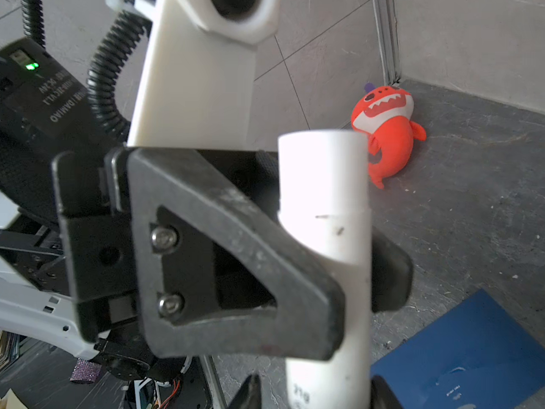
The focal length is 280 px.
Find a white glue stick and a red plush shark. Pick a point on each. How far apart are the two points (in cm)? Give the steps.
White glue stick: pixel (324, 234), depth: about 6.9 cm
Red plush shark: pixel (387, 134), depth: about 54.2 cm
Gap in the image plane: about 21.4 cm
Depth gap = 54.2 - 6.9 = 47.3 cm
Total distance = sqrt(gap in the image plane^2 + depth gap^2) = sqrt(21.4^2 + 47.3^2) = 51.9 cm
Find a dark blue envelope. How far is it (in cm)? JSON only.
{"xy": [466, 375], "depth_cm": 32.8}
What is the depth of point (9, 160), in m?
0.14
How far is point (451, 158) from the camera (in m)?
0.53
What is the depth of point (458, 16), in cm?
57.4
